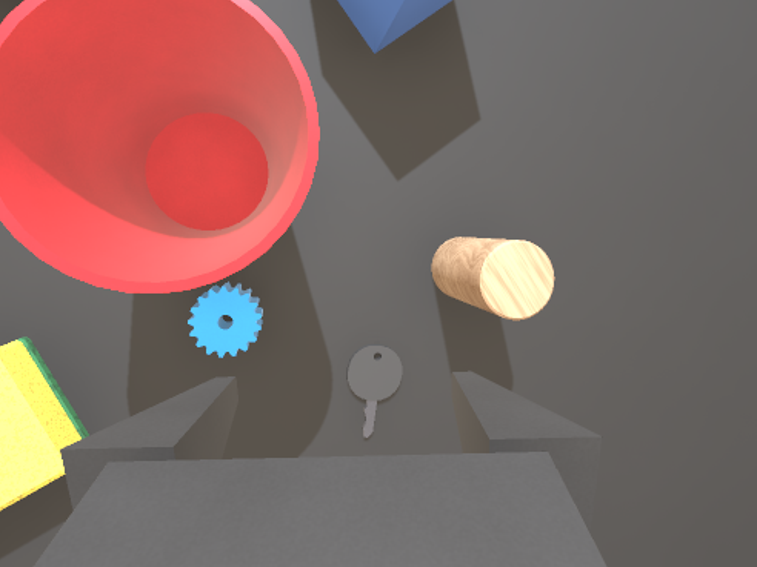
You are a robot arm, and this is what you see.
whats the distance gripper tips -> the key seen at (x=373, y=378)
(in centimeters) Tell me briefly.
Around 10.4 centimetres, I'd say.
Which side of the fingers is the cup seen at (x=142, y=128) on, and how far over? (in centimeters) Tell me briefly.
Best guess: 9.0 centimetres to the left.
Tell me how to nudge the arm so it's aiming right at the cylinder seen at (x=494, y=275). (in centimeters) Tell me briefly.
5.7 centimetres to the right and 1.6 centimetres up.
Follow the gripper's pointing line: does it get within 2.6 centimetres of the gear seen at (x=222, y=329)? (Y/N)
N.
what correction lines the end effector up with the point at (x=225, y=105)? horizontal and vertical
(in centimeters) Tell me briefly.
Shift 5.6 centimetres to the left and 8.1 centimetres up.
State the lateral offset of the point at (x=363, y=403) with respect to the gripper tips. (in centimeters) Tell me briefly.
It's 0.5 centimetres to the right.
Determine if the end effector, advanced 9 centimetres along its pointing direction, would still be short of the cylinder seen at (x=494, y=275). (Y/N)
N.
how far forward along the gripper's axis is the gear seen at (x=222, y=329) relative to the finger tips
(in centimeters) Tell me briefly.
Approx. 7.1 centimetres.
